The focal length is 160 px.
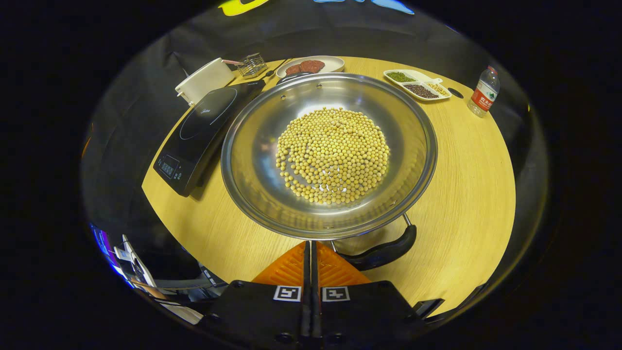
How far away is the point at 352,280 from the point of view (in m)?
0.076

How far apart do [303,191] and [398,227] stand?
0.453 feet

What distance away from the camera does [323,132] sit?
23.0 centimetres

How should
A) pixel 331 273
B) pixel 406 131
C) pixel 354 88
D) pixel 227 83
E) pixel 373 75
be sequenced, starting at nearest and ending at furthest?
pixel 331 273 → pixel 406 131 → pixel 354 88 → pixel 373 75 → pixel 227 83

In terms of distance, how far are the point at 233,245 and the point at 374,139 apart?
29.0cm

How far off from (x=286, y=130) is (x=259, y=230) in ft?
0.612

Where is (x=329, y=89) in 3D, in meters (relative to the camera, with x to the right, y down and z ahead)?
(0.030, -0.174, 0.225)

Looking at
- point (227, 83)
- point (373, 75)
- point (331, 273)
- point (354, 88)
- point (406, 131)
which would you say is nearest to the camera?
point (331, 273)

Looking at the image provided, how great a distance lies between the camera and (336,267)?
3.66 inches

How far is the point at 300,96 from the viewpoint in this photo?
0.234 metres

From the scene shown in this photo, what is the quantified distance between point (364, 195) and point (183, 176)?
1.046ft

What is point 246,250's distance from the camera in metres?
0.200

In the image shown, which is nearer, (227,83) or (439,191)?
(439,191)

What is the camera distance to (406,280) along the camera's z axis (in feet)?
0.449

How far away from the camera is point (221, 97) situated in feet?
1.046

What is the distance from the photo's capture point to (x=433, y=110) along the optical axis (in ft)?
0.769

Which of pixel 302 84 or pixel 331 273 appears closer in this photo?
pixel 331 273

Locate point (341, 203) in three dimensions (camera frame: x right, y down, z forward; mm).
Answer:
(37, 34, 186)

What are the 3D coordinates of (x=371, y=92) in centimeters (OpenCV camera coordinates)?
(9.5, -15.9, 20.2)

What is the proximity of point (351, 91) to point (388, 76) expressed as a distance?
20.7cm

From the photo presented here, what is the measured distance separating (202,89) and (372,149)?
62.1 cm

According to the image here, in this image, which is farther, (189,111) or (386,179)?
(189,111)

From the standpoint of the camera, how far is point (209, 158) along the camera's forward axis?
25.4 centimetres
